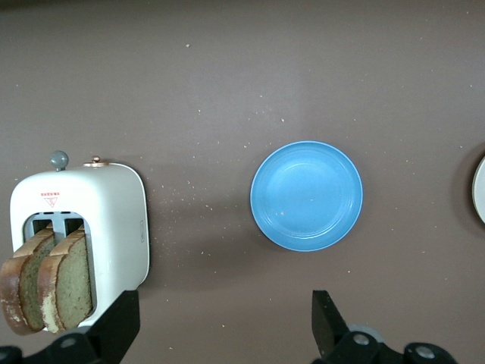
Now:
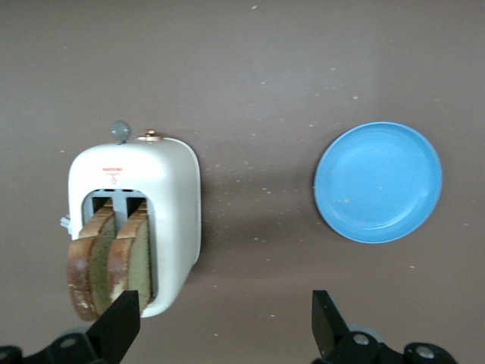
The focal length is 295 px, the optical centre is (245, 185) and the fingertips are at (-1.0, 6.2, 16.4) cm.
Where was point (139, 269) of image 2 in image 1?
[73, 283]
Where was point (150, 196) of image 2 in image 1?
[86, 216]
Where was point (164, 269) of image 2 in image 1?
[101, 283]
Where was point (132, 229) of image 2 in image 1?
[66, 247]
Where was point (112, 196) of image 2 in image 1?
[51, 218]
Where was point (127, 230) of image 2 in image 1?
[61, 247]
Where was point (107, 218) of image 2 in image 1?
[45, 239]
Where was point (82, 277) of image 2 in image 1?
[13, 293]
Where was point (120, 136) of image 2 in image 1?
[59, 164]
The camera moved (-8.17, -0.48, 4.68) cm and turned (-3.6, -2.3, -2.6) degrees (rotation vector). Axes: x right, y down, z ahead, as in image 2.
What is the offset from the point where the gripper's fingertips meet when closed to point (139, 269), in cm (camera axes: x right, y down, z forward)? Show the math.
In image 1: (73, 283)
Lens distortion: small
With the camera's turn undone = (73, 283) rotated by (3.6, 2.3, 2.6) degrees = (88, 254)
Disparity in x = 88 − 139 = -51 px
Pixels from centre = 88 − 245 = -157 px
Depth = (focal length × move right − pixels from centre × move ahead) ÷ disparity = (295 × (-8.17) − (-157) × 4.68) ÷ (-51) = (-2410.15 − (-734.76)) ÷ (-51) = -1675.39 ÷ (-51) = 32.9 cm
Right of the camera ≈ -11.9 cm
Down from the camera ≈ 9.5 cm
From the fingertips = (right, down, depth) − fingertips = (-11.9, 9.5, 32.9) − (-1.0, 6.2, 16.4) = (-10.9, 3.3, 16.5) cm
Between the fingers? no
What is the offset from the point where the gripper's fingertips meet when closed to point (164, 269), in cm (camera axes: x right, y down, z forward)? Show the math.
In image 1: (101, 283)
Lens distortion: small
With the camera's turn undone = (101, 283) rotated by (3.6, 2.3, 2.6) degrees = (114, 255)
Disparity in x = 114 − 164 = -50 px
Pixels from centre = 114 − 245 = -131 px
Depth = (focal length × move right − pixels from centre × move ahead) ÷ disparity = (295 × (-8.17) − (-131) × 4.68) ÷ (-50) = (-2410.15 − (-613.08)) ÷ (-50) = -1797.07 ÷ (-50) = 35.9 cm
Right of the camera = (x − centre x) × depth ÷ focal length = (164 − 245) × 35.9 ÷ 295 = -9.9 cm
Down from the camera = (y − centre y) × depth ÷ focal length = (269 − 185) × 35.9 ÷ 295 = 10.2 cm
From the fingertips = (right, down, depth) − fingertips = (-9.9, 10.2, 35.9) − (-1.0, 6.2, 16.4) = (-8.9, 4.0, 19.5) cm
Between the fingers? no
